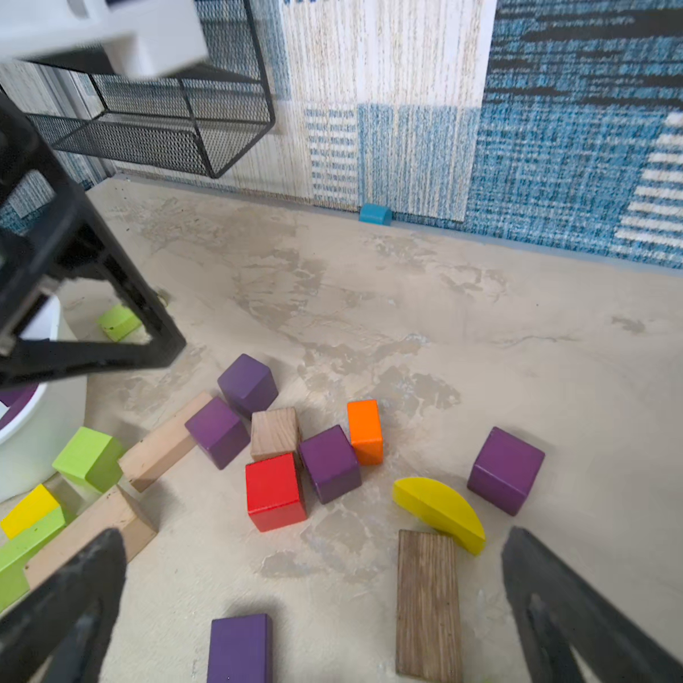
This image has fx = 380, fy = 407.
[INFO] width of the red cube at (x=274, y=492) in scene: 0.032 m.
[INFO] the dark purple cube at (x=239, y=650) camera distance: 0.189 m.
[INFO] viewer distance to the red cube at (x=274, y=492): 0.225 m.
